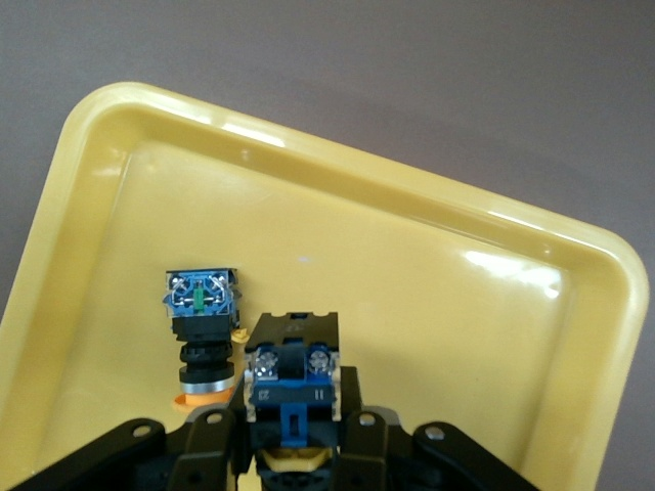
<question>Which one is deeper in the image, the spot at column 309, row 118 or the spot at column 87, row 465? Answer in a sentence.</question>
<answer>The spot at column 309, row 118 is the farther one.</answer>
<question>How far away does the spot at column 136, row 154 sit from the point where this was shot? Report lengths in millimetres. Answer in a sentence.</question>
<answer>The spot at column 136, row 154 sits about 235 mm away.</answer>
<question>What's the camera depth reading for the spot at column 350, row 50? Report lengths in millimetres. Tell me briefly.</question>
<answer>Depth: 243 mm.</answer>
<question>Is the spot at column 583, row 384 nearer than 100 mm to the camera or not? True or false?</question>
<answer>False.</answer>
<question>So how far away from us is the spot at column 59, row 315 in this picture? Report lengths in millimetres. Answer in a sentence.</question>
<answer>I'd estimate 222 mm.</answer>
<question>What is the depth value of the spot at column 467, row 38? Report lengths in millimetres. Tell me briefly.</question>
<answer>Around 245 mm.</answer>
